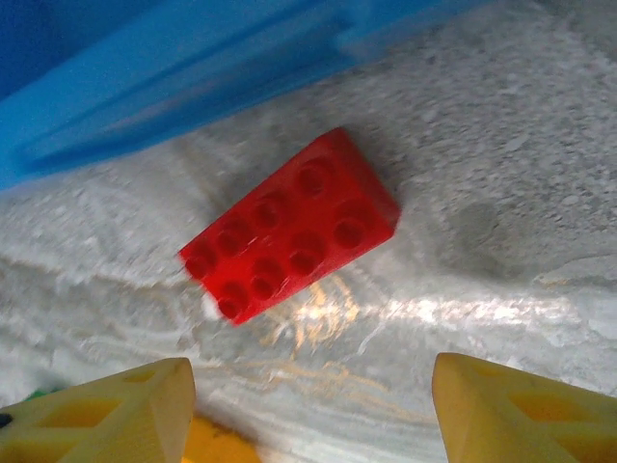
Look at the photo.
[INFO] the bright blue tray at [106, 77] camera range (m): 0.063
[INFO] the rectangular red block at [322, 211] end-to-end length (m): 0.064
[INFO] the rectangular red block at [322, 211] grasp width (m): 0.031
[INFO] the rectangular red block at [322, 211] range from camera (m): 0.100
